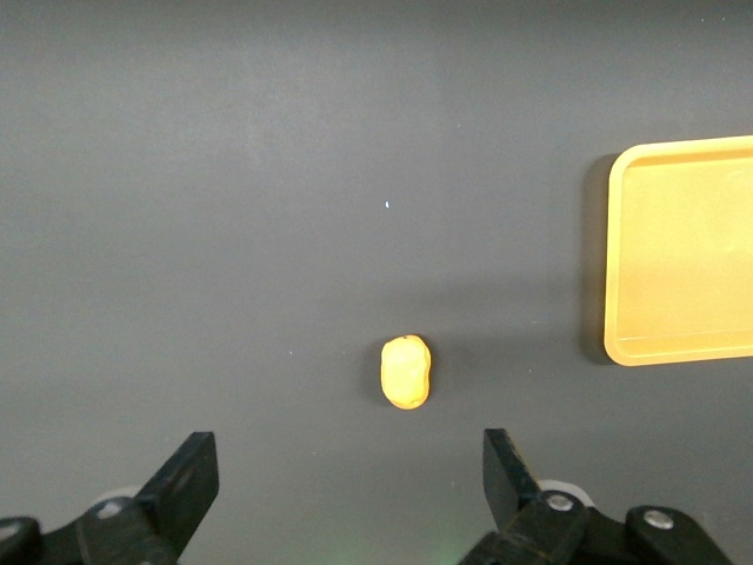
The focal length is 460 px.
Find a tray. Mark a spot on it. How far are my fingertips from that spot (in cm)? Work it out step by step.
Where the fingertips would meet: pixel (351, 460), depth: about 16.4 cm
Tray: pixel (680, 194), depth: about 54.2 cm
Forward = object depth - fingertip depth = 54.2 - 16.4 = 37.8 cm
Right of the fingertips: about 37.1 cm
Down from the fingertips: about -17.3 cm
Distance = sqrt(forward^2 + right^2 + down^2) = sqrt(37.8^2 + 37.1^2 + (-17.3)^2) = 55.7 cm
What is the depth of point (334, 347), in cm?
58.2
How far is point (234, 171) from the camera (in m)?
0.530
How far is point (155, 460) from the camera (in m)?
0.613
